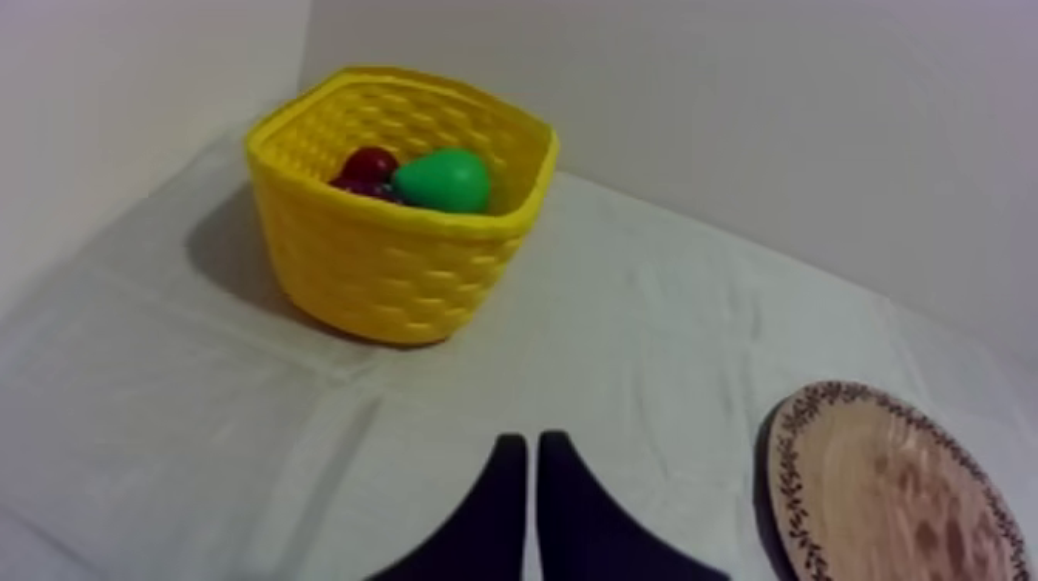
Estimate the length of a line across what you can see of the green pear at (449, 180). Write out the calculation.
Physical size ≈ 7.5 cm
Opposite edges: (393, 180), (488, 180)
Size in the image = 488 − 393 = 95 px
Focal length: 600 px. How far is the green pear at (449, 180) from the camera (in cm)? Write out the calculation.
Depth = focal length × physical size / size in the image = 600 × 7.5 / 95 = 47.4 cm
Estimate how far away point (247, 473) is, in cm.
28.9
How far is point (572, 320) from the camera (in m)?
0.46
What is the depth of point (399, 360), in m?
0.38
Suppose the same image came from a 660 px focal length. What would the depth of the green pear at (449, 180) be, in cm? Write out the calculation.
Depth = focal length × physical size / size in the image = 660 × 7.5 / 95 = 52.1 cm
